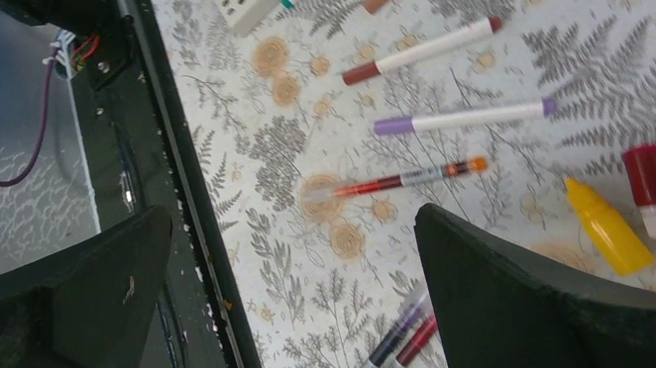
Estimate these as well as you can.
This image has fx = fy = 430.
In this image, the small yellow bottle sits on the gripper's right.
